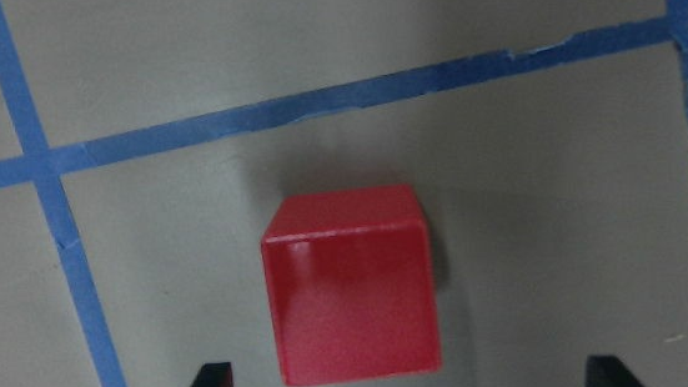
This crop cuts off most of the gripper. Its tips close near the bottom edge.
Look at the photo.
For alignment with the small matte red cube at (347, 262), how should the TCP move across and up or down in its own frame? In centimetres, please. Left by 1.6 centimetres, up by 2.8 centimetres.
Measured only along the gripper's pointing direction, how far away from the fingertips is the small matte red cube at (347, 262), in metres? 0.012 metres.
